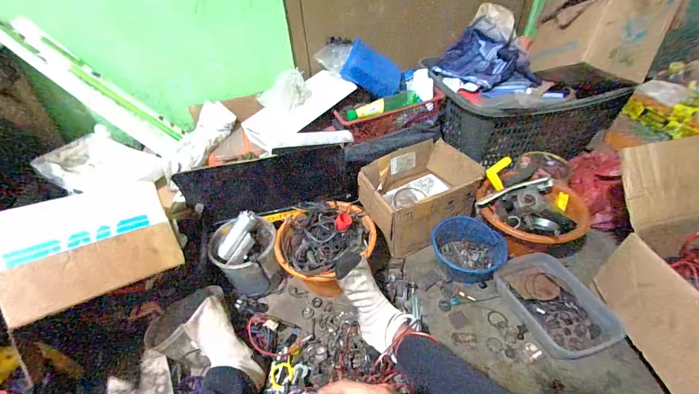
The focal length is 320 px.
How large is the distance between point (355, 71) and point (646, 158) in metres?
0.734

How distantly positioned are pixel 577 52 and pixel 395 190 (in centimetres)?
61.8

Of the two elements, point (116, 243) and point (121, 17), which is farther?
point (121, 17)

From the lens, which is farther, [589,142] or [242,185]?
[589,142]

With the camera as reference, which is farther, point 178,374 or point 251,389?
point 178,374

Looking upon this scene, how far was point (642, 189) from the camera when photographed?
69.5cm

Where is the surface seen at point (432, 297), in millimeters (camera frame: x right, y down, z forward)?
(219, 266, 843)

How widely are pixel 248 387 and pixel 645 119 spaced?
3.895 feet

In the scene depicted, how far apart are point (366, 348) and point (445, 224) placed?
400 millimetres

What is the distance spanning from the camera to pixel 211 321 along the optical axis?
68.7 centimetres

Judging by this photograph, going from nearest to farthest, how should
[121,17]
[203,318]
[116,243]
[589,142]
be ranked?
[116,243] → [203,318] → [121,17] → [589,142]

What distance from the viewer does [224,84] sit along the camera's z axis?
977 millimetres

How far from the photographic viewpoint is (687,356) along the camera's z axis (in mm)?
598

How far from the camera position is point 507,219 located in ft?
2.708

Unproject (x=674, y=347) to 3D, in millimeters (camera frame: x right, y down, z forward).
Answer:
(615, 284, 616)

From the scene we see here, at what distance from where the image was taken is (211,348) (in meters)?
0.682

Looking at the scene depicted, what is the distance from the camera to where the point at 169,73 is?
92.3 cm

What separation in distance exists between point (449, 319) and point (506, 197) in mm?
349

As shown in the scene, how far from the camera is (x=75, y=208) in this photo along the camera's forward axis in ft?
1.953

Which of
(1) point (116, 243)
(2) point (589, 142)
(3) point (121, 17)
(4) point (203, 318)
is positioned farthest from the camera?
(2) point (589, 142)

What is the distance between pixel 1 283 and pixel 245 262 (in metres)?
0.419

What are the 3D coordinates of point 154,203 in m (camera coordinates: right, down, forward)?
(-0.421, 0.015, 0.676)

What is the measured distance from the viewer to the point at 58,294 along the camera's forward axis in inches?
20.28
